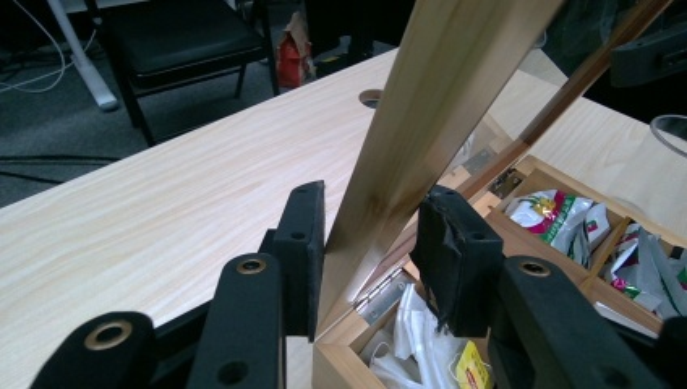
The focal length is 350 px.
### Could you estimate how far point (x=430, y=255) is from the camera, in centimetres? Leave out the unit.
8.8

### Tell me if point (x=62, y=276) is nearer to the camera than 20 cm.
No

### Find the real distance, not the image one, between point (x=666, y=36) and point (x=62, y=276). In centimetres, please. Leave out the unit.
41.2

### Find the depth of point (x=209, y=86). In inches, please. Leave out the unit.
61.7

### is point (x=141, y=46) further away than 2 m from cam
No

